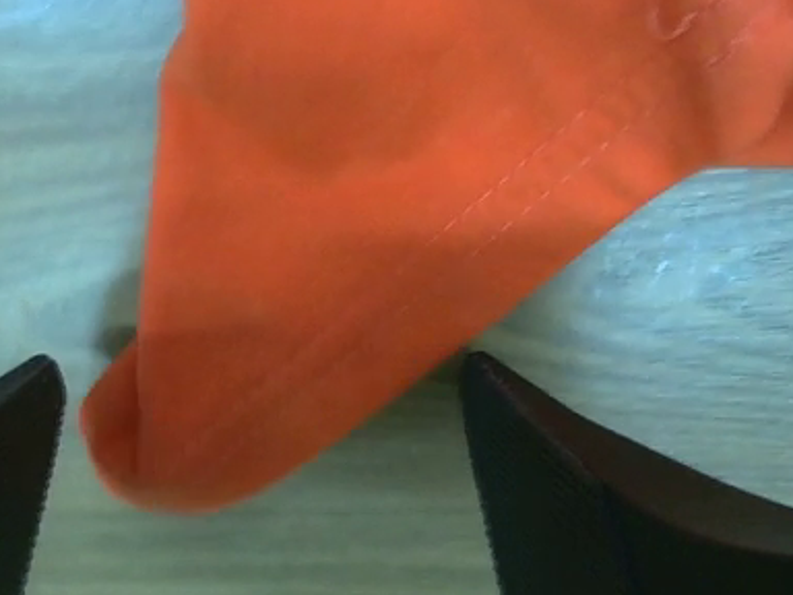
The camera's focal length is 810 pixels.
**Say how far the tool tip is from the cloth @ (498, 1).**
76 millimetres

